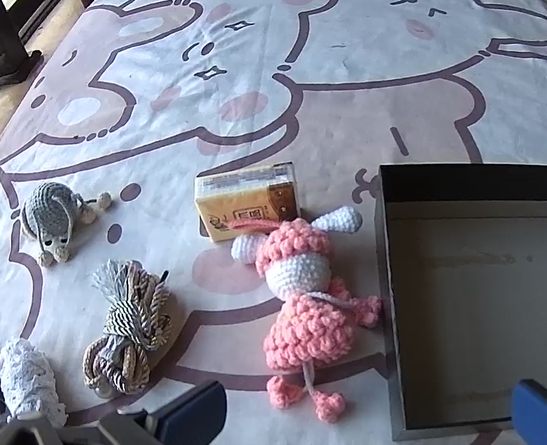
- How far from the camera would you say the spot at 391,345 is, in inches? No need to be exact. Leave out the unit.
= 10
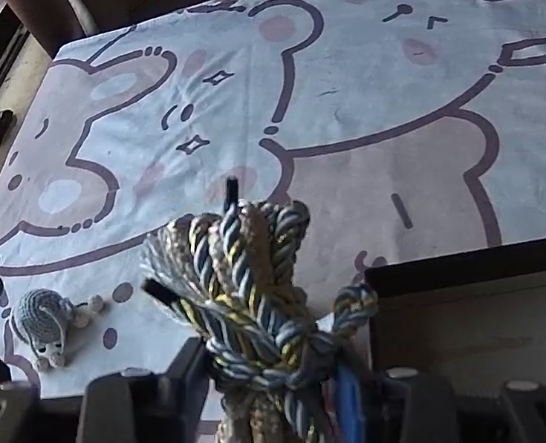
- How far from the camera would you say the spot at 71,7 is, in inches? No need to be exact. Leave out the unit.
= 29
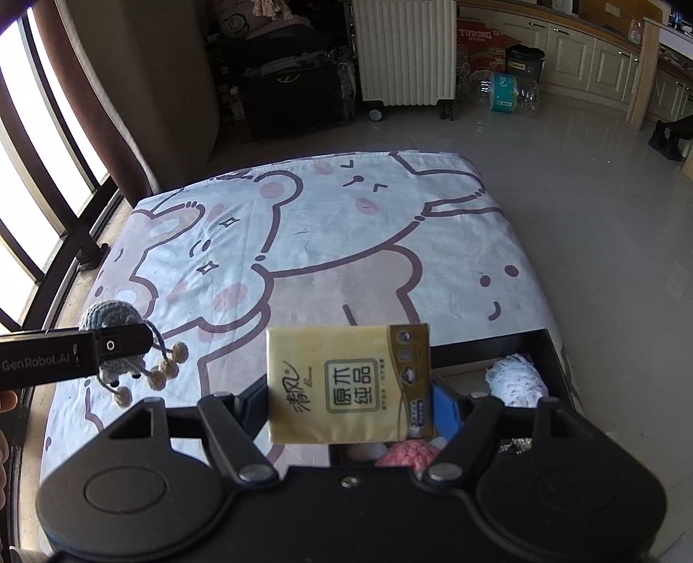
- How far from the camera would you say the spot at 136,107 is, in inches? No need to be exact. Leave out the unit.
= 20
